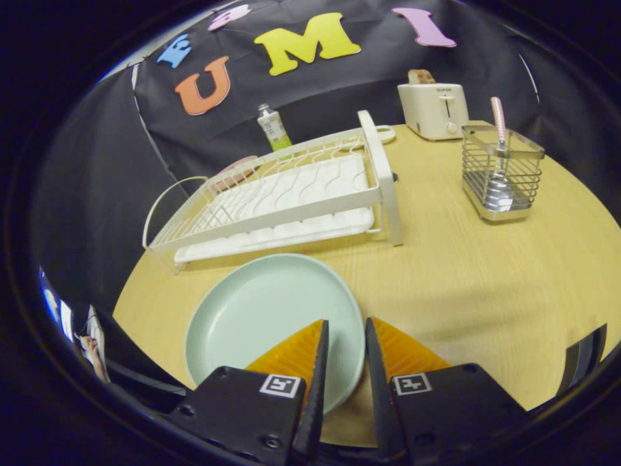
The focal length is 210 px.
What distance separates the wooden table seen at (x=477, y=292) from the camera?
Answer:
12.4 centimetres
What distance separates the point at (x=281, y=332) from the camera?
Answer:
17.0 centimetres
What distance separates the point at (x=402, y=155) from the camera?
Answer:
38.7 centimetres
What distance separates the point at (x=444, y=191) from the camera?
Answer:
25.1 centimetres
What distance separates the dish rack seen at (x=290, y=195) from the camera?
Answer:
36.7 centimetres
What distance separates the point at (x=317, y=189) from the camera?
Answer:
35.0 centimetres
